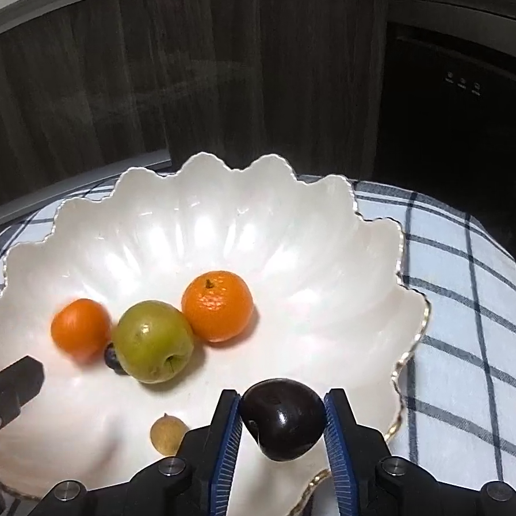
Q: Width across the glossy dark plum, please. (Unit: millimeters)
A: 25 millimeters
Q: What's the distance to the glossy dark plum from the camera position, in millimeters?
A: Looks like 104 millimeters.
